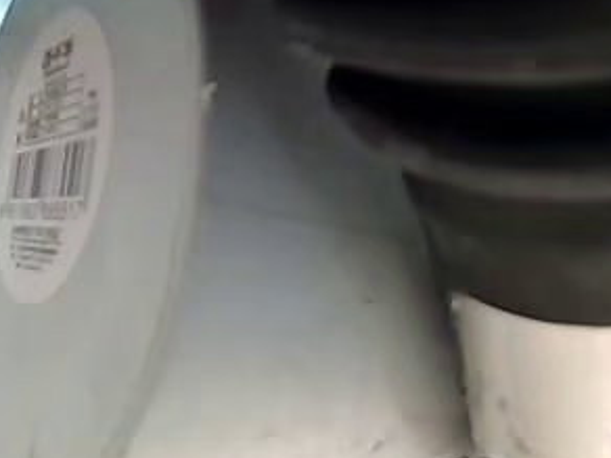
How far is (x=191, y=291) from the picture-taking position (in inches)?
2.53

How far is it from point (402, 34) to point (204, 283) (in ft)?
0.101

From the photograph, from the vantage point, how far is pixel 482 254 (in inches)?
2.79

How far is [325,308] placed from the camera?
0.241ft

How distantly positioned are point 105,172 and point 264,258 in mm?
22

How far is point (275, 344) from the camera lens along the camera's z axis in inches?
2.78

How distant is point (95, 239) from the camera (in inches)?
2.85

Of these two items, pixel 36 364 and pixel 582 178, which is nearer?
pixel 582 178

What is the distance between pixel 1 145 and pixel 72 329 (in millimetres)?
39

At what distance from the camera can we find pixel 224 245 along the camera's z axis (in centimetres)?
6.5

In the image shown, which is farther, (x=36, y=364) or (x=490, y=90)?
(x=36, y=364)

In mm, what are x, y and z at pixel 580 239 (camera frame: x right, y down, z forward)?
(26, 1, 66)

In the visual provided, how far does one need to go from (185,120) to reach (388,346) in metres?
0.037

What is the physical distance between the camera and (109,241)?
0.070 metres

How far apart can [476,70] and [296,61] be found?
0.073 ft

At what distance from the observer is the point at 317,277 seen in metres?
0.073

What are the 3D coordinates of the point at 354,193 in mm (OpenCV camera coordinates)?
(5, -4, 74)

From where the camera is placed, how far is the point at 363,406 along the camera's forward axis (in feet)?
0.260

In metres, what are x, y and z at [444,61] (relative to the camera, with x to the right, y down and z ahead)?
(0.012, -0.014, 0.054)
